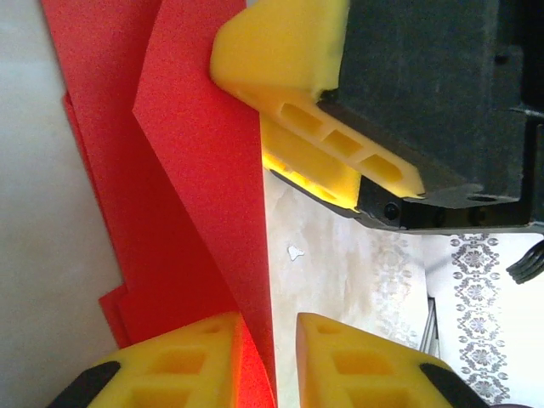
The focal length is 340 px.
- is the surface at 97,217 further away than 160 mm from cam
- no
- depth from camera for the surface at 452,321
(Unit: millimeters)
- Around 596 mm.
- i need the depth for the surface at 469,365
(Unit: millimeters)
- That's 590 mm.
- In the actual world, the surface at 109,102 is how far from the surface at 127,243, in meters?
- My estimate is 0.034 m.
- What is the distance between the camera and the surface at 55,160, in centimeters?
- The depth is 6.9 cm.
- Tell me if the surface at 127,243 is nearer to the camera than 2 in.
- no
